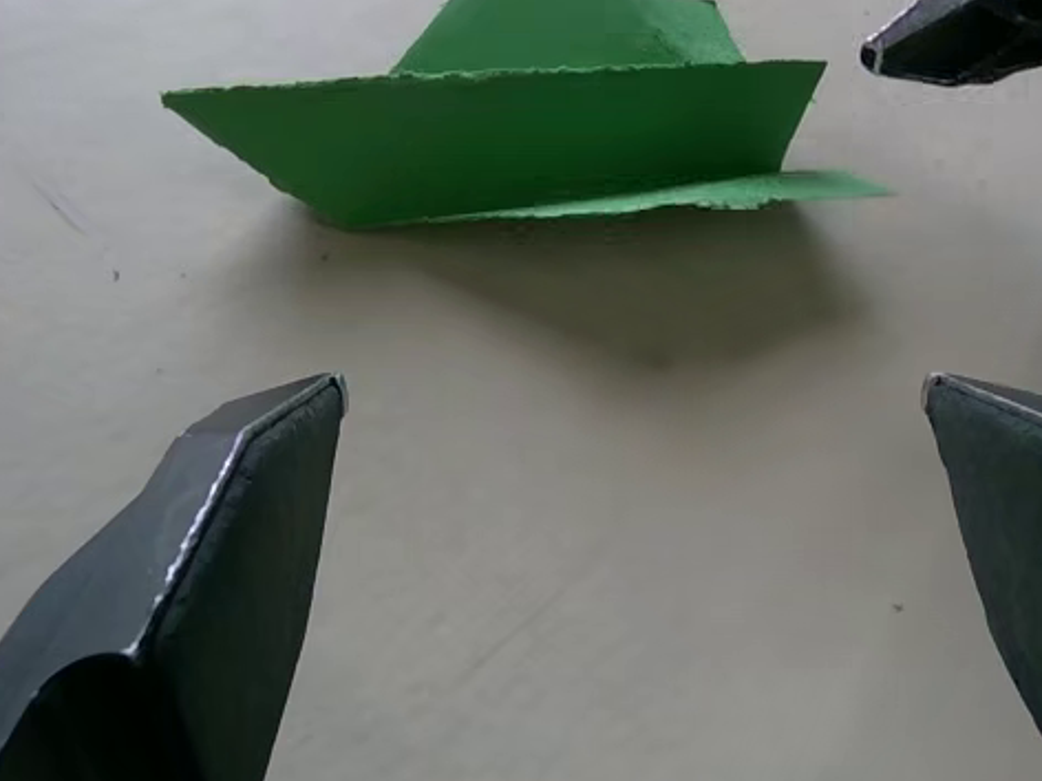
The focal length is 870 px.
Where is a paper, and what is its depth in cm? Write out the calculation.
Pixel: (553, 98)
Endpoints: (185, 117), (815, 82)
Apparent size = sqrt((815 - 185)^2 + (117 - 82)^2) = 631 px
Physical size: about 12.5 cm
Distance from the camera = focal length * physical size / apparent size = 870 * 12.5 / 631 = 17.2 cm
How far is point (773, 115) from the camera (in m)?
0.190
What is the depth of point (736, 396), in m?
0.171
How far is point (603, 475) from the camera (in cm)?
15.3
